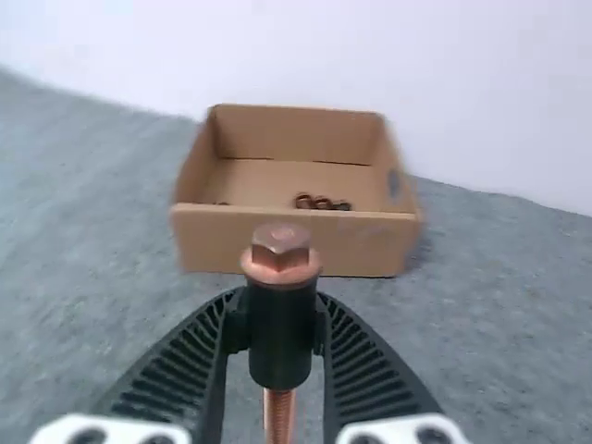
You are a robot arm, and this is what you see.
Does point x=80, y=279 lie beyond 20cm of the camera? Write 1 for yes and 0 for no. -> 1
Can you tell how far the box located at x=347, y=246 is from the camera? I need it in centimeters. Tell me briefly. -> It's 33.6cm away.
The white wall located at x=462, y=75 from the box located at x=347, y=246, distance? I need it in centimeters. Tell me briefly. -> Looks like 22.4cm.
